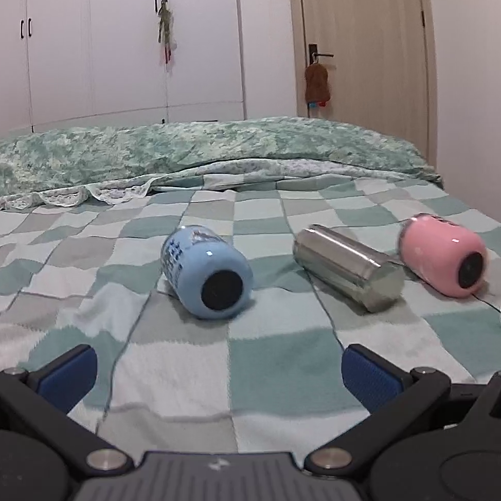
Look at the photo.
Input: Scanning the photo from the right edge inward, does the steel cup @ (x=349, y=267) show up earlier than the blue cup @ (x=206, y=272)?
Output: yes
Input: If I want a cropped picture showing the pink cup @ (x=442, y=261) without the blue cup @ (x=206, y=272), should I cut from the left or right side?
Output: left
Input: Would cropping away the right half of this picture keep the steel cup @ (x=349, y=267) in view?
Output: no
